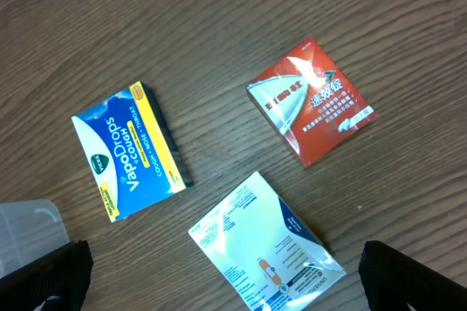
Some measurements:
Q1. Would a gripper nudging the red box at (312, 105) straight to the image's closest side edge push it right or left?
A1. right

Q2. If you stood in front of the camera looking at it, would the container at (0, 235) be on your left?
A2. no

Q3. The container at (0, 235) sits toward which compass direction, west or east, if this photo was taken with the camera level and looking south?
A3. east

